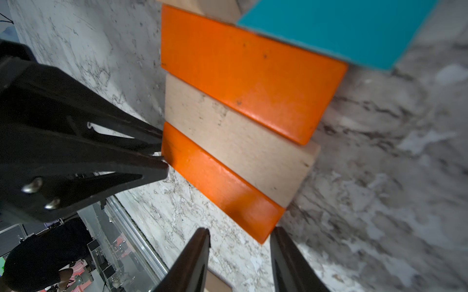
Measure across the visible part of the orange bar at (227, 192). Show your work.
Real size ≈ 8.3 cm
Opposite edges: (162, 144), (274, 227)
Size in pixels = √((274 − 162)² + (227 − 144)²) = 139 px
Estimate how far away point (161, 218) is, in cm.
20.1
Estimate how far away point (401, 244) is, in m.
0.066
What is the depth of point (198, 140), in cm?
8.7
